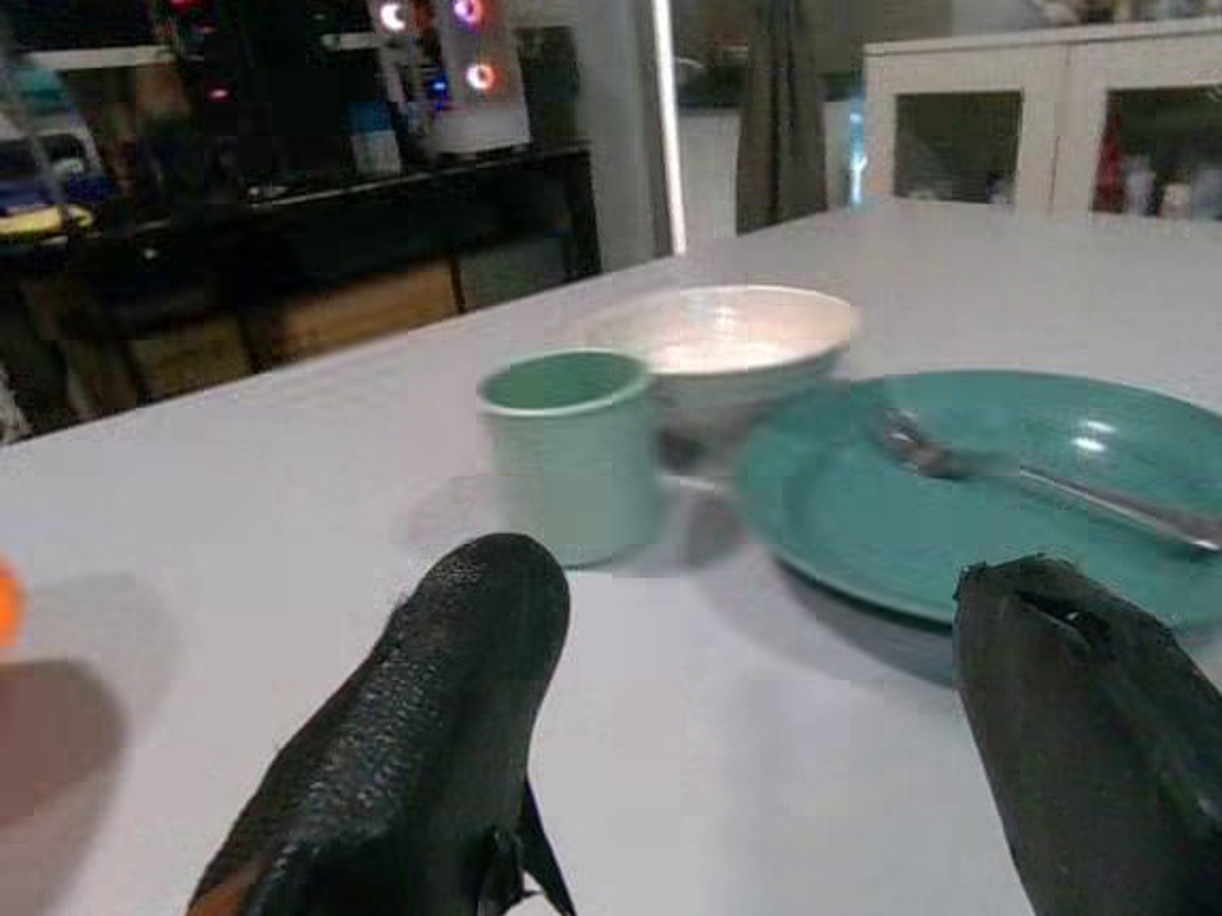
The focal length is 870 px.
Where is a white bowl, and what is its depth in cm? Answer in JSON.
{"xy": [725, 345], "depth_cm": 54.2}
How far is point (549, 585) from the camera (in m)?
0.098
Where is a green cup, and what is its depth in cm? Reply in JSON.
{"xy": [568, 415], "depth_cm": 34.8}
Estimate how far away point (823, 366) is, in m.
0.427
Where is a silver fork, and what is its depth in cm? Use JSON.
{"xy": [931, 458], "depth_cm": 42.1}
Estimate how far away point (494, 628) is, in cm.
7.9
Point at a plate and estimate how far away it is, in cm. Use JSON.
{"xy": [880, 532], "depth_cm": 38.1}
